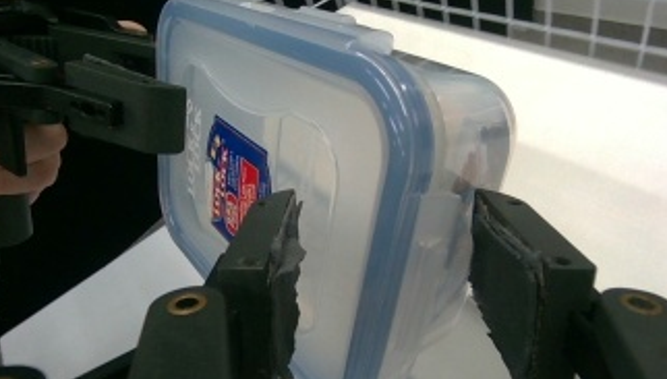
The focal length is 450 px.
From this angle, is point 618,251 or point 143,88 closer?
point 143,88

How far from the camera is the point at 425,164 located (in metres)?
0.089

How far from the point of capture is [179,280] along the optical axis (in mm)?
493

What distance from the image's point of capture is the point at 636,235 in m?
0.331

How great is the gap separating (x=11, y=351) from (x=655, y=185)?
64.9 centimetres

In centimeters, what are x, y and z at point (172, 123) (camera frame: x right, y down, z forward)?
(-5.2, -2.2, 14.9)

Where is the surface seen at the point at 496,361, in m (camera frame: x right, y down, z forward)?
(0.119, 0.126, 0.320)

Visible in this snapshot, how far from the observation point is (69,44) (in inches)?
7.80

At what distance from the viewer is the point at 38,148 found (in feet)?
0.686

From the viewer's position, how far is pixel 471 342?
1.100 feet

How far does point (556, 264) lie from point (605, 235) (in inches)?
12.66

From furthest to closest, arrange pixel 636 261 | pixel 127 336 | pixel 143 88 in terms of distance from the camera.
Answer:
pixel 127 336
pixel 636 261
pixel 143 88

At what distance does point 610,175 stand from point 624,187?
1.7cm

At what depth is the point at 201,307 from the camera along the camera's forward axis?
64 mm

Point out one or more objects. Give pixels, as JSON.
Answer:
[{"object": "blue-rimmed lid", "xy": [324, 160]}]

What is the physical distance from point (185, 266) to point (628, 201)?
43.7cm

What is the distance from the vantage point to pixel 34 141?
20.7cm

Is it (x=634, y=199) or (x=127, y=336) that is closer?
(x=634, y=199)
